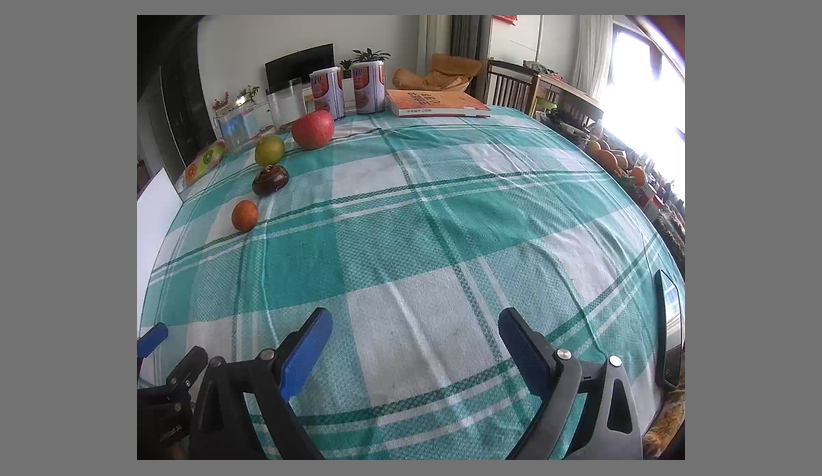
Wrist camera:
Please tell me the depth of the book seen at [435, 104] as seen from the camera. Approx. 34 cm
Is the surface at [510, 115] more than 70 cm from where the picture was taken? No
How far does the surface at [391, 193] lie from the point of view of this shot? Approx. 20 cm
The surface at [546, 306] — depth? Approx. 13 cm
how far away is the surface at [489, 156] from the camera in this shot Approx. 25 cm
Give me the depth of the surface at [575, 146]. Approx. 34 cm
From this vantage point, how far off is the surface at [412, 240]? Approx. 16 cm
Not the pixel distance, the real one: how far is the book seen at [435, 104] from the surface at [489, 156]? Approx. 20 cm
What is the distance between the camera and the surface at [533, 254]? Approx. 16 cm
